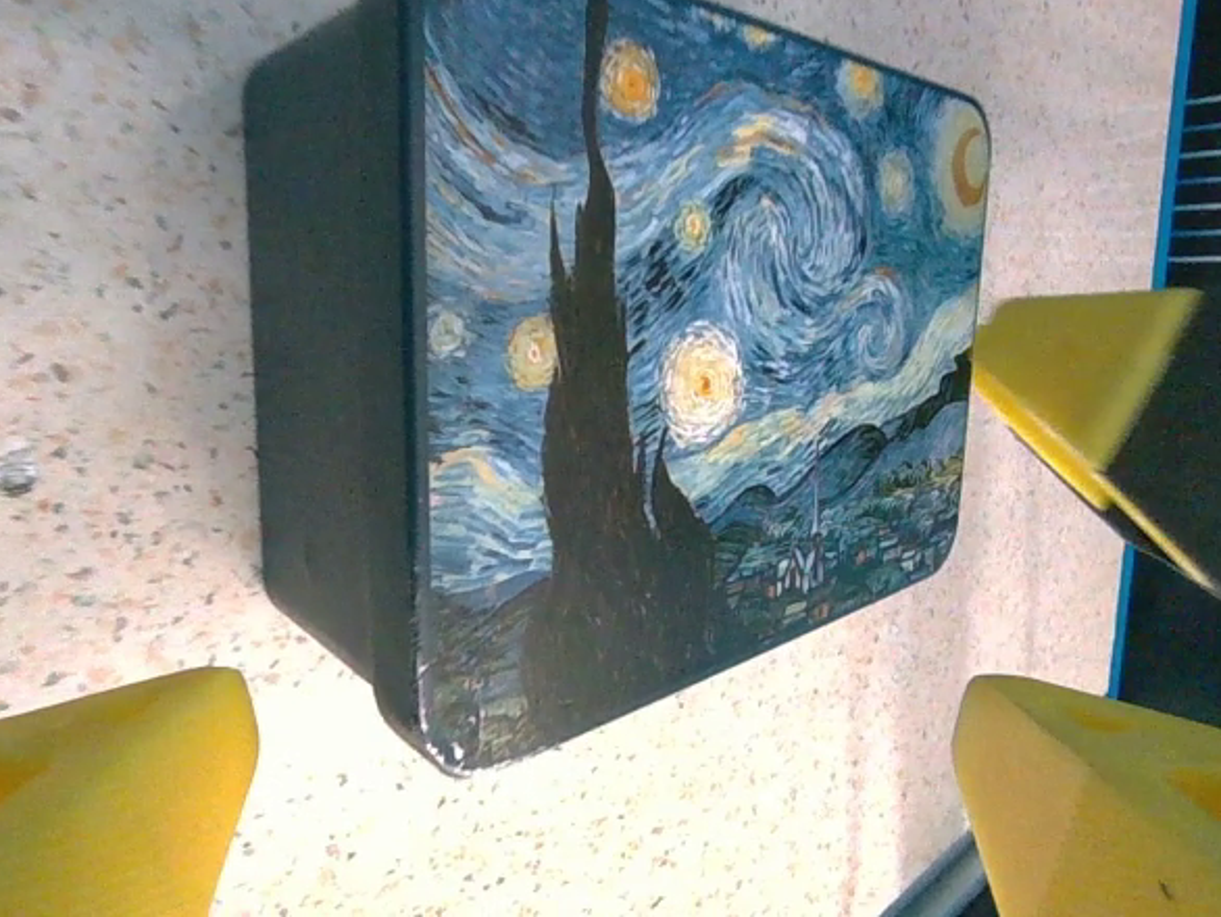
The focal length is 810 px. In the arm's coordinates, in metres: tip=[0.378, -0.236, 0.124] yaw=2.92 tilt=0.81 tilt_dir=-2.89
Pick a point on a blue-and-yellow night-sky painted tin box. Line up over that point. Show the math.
Blue-and-yellow night-sky painted tin box: pixel (617, 255)
Spot straight below the gripper: (433, 621)
Offset right in the image ≈ 0.035 m
Offset up in the image ≈ 0.055 m
Image right, in the arm's axes = (cos(yaw), sin(yaw)) = (cos(2.92), sin(2.92)) = (-0.976, 0.220)
Image up, in the arm's axes = (-sin(yaw), cos(yaw)) = (-0.220, -0.976)
Move = offset right × image right + offset up × image up = 0.035 × (-0.976, 0.220) + 0.055 × (-0.220, -0.976) = (-0.046, -0.046) m
Goal = tip + move = (0.378, -0.236) + (-0.046, -0.046) = (0.332, -0.282) m
Distance to move = √((-0.046)² + (-0.046)²) = 0.065 m
Lined up already (within 0.02 m)? 0.065 ≥ 0.02, so no
